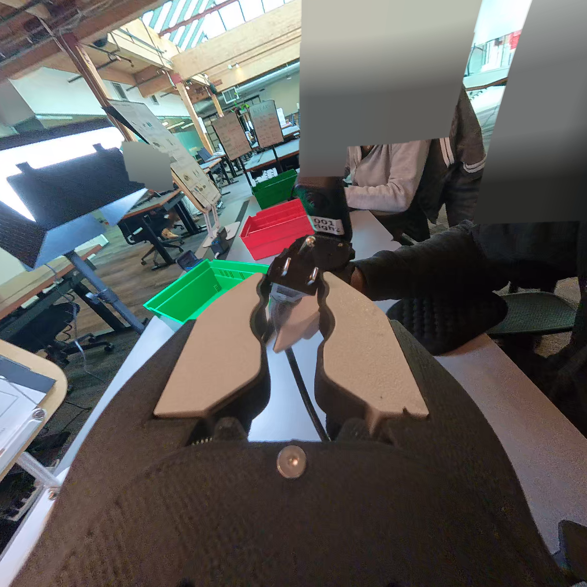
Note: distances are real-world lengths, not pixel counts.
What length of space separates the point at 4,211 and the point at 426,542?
52.5 centimetres

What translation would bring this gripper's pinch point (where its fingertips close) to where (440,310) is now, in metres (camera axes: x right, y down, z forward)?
(0.249, 0.037, 0.273)

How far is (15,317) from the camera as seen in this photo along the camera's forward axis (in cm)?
138.5

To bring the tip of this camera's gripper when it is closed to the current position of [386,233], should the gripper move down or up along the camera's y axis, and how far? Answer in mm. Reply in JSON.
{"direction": "up", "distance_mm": 165}

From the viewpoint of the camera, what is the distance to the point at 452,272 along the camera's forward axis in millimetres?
381

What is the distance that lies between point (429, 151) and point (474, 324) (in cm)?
77.2

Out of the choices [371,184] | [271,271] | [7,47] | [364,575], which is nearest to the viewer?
[364,575]

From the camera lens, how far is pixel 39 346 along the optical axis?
1738 millimetres

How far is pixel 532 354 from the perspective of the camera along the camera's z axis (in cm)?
43.1

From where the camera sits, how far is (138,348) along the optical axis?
65.7 cm

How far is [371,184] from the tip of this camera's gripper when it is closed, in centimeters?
96.9

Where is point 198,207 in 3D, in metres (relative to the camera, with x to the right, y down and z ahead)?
(-0.388, -0.350, 1.002)

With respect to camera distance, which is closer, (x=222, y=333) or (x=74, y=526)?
(x=74, y=526)

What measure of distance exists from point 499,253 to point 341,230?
0.259m

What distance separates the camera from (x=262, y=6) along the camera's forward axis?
16.187ft

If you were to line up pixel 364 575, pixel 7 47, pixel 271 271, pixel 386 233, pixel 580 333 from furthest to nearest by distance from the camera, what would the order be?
pixel 7 47 → pixel 386 233 → pixel 580 333 → pixel 271 271 → pixel 364 575

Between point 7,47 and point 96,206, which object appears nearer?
point 96,206

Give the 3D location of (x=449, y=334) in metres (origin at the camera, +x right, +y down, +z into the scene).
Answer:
(0.239, 0.063, 0.378)

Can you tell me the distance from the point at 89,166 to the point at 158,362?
44.9 centimetres

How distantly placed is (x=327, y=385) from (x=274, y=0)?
7568 mm

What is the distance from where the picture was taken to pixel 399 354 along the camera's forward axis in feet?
0.260

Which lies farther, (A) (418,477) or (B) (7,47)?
(B) (7,47)

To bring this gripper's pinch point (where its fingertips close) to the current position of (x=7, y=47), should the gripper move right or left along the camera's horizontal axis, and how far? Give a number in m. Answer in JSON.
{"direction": "left", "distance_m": 4.344}

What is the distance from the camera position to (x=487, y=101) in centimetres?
374.0

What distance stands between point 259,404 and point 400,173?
0.976 meters

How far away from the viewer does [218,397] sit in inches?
2.59

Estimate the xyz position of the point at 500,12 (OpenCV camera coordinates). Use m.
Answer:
(3.201, -4.349, 3.806)
